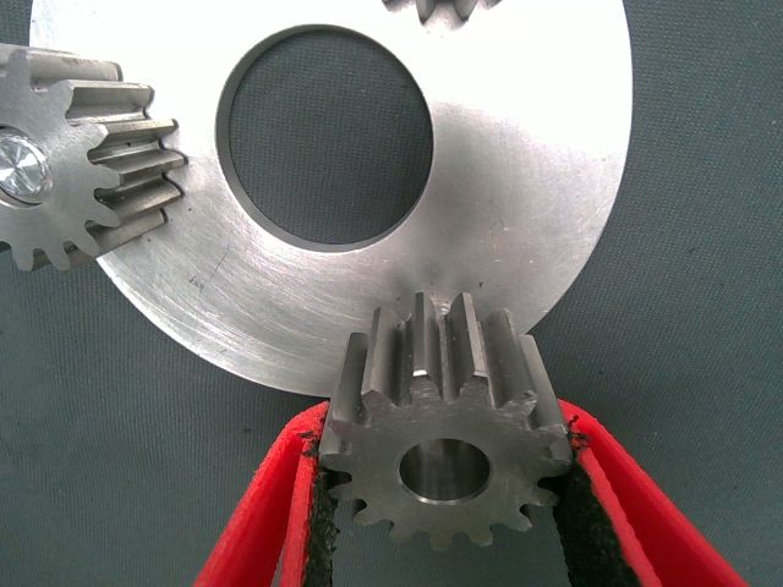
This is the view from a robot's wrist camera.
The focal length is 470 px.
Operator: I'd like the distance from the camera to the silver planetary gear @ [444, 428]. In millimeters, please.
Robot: 74
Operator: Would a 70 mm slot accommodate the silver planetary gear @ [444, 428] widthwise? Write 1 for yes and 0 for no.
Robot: 1
